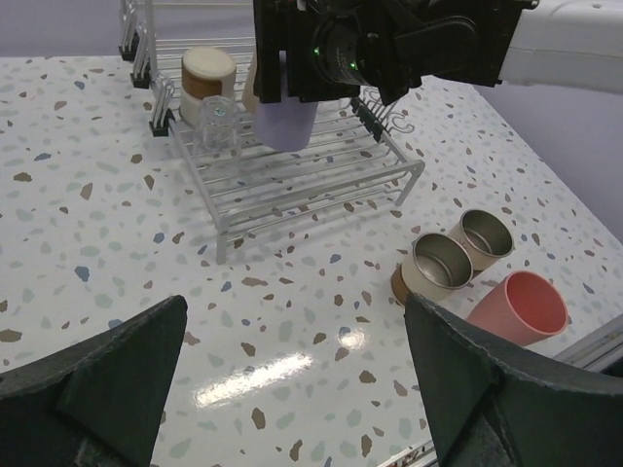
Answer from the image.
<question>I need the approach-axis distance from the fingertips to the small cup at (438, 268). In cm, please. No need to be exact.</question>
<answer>22</answer>
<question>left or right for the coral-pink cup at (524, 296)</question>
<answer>right</answer>
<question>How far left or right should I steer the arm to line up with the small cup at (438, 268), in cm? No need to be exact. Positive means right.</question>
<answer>17</answer>
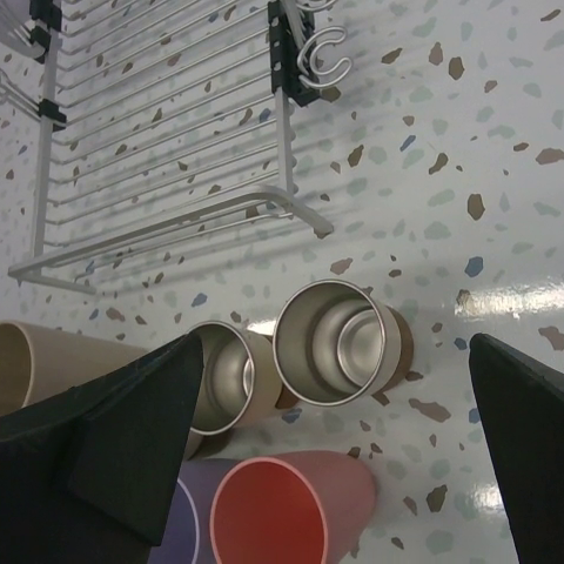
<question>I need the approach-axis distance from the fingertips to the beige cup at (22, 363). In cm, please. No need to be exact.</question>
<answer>12</answer>
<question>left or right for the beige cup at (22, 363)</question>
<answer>left</answer>
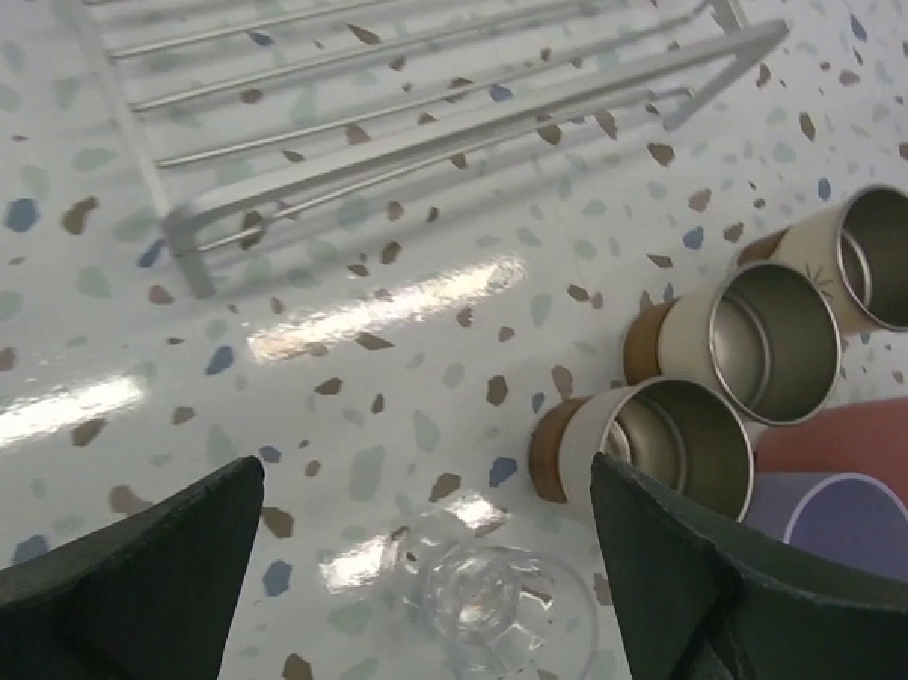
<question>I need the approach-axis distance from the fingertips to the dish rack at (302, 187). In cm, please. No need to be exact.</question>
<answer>10</answer>
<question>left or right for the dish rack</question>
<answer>left</answer>
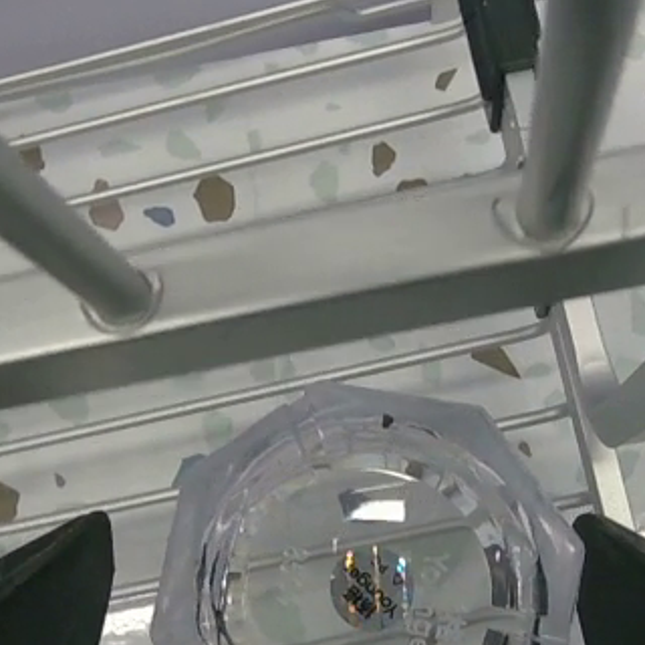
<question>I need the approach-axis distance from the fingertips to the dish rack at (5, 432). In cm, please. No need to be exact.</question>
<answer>9</answer>
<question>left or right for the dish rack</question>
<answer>left</answer>
